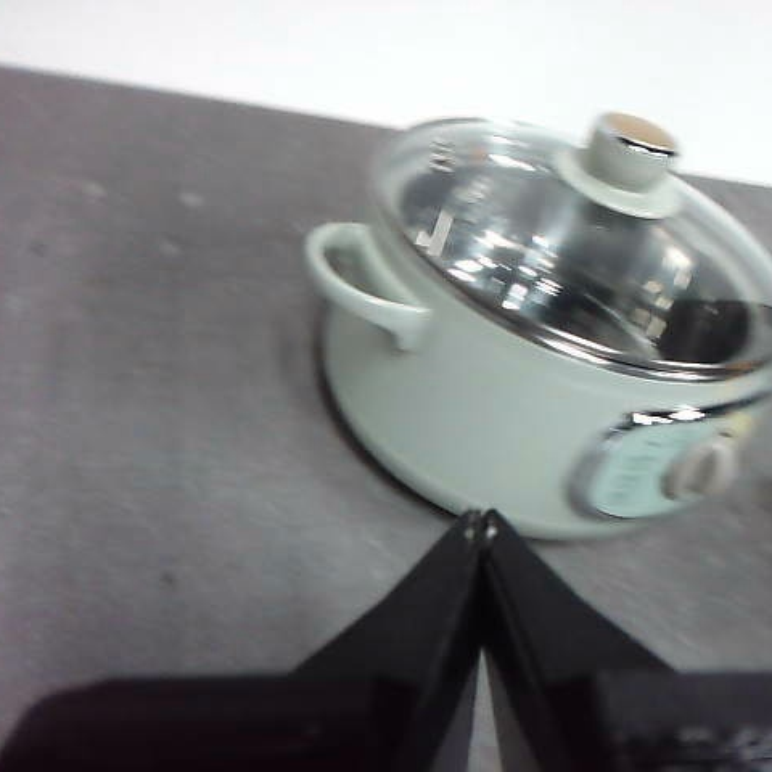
[request] gripper pushed 3 inches where it points... still short of the pot at pixel (491, 298)? Write 1 for yes and 0 for no.
[reply] 1
[request] Does reaching the knob at pixel (705, 470) mean moving the hand left or right?
[reply] right
[request] Please tell me the depth of the knob at pixel (705, 470) as seen from the camera. No need to be exact. Don't use digits.
[reply] fourteen inches
